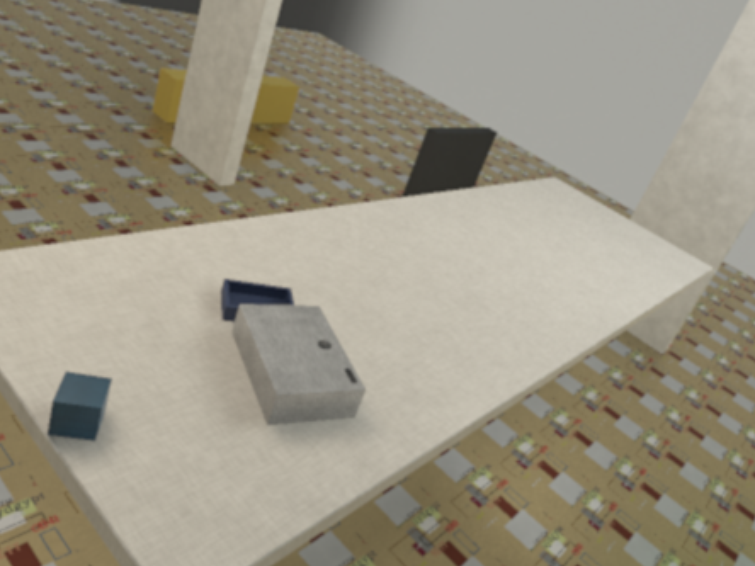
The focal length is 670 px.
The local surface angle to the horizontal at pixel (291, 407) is 90°.
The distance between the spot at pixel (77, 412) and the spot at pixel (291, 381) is 25.4 centimetres.
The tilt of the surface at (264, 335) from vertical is 89°.
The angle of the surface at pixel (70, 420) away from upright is 0°.
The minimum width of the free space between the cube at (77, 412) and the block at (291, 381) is 18.9 centimetres.
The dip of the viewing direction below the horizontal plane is 29°.
